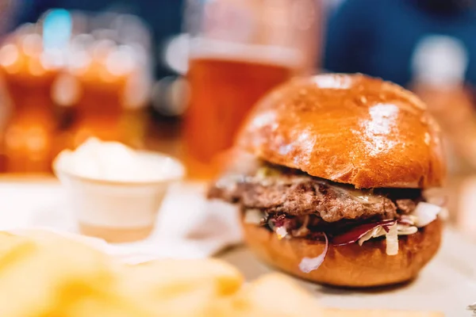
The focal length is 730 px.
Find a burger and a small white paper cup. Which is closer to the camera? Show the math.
Burger: pixel (338, 181), depth ~ 35.4 cm
Small white paper cup: pixel (120, 199), depth ~ 39.6 cm
Compare the depths: 35.4 < 39.6
Answer: burger
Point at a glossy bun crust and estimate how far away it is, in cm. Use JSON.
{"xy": [347, 131], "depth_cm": 36.2}
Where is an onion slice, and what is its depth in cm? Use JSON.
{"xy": [359, 232], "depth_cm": 35.8}
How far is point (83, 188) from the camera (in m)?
0.39
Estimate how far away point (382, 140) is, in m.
0.36
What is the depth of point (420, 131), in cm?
37.7
